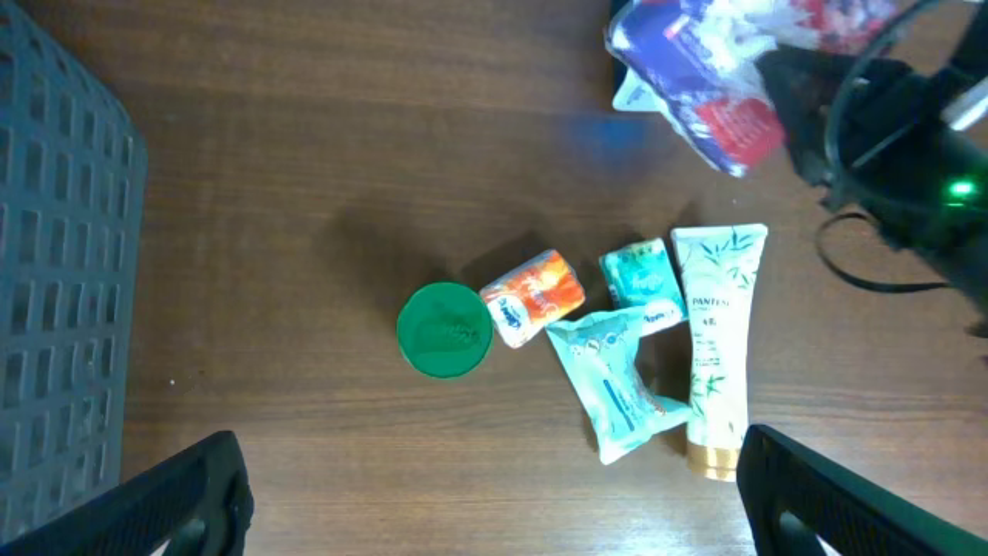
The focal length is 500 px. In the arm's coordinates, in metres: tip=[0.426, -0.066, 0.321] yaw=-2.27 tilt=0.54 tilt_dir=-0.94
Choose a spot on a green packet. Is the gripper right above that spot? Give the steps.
Green packet: at (595, 342)
Where the gripper would land: (444, 352)
Gap right in the image ≈ 0.122 m
Gap up in the image ≈ 0.004 m
Image right, in the arm's axes = (cos(yaw), sin(yaw)) = (cos(-2.27), sin(-2.27)) = (-0.644, -0.765)
Image up, in the arm's axes = (-sin(yaw), cos(yaw)) = (0.765, -0.644)
Move = gap right · image right + gap up · image up = 0.122 · (-0.644, -0.765) + 0.004 · (0.765, -0.644) = (-0.076, -0.096) m
New position = tip + move = (0.426, -0.066) + (-0.076, -0.096) = (0.350, -0.162) m
Distance to move = √((-0.076)² + (-0.096)²) = 0.122 m
Lined up (within 0.02 m)? 0.122 ≥ 0.02, so no
